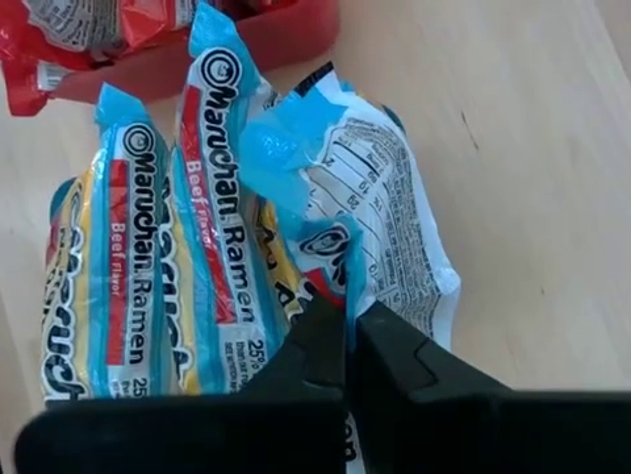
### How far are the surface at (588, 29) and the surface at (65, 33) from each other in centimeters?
24.1 cm

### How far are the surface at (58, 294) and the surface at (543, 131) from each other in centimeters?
22.6 cm

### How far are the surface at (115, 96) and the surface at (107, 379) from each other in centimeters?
9.2 cm

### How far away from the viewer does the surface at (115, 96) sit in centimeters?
14.1 cm

